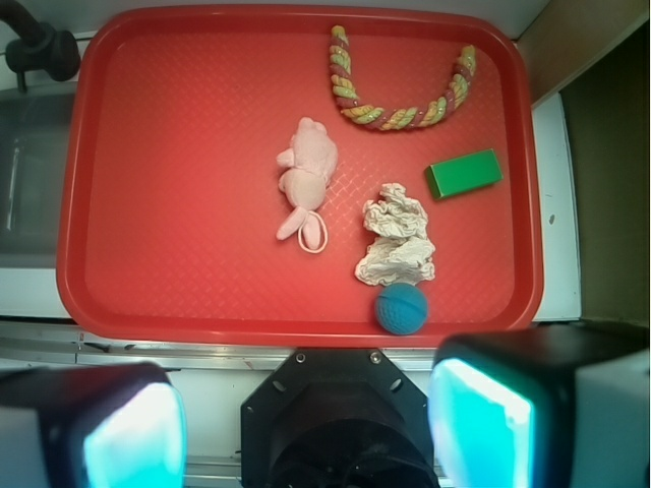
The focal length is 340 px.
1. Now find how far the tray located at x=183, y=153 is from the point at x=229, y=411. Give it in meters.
0.225 meters.
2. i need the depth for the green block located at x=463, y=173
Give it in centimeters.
28.4 centimeters.
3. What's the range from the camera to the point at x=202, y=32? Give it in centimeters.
29.7 centimeters.
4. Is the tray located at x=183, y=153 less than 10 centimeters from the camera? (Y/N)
N.
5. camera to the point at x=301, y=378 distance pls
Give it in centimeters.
26.1 centimeters.
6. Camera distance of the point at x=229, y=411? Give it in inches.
11.0 inches.
